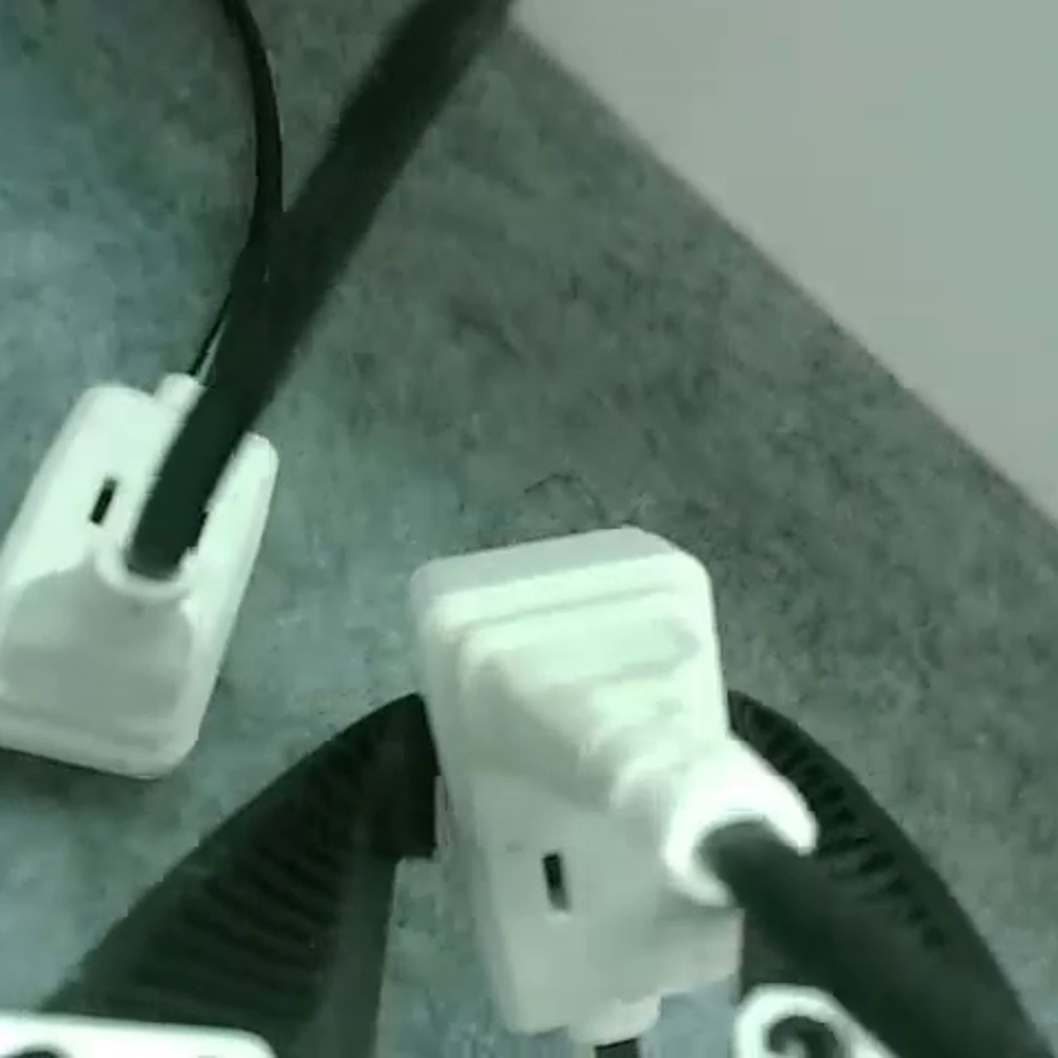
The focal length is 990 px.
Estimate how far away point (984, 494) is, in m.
0.250
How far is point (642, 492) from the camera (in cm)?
20.1
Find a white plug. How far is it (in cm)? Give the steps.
Location: (87, 662)
Endpoints: (54, 756), (180, 378)
Size in pixels = √((180 − 54)² + (756 − 378)²) = 398 px
Real size ≈ 5.6 cm
Distance from the camera = focal length × real size / size in pixels = 990 × 5.6 / 398 = 13.9 cm
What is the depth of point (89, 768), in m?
0.141
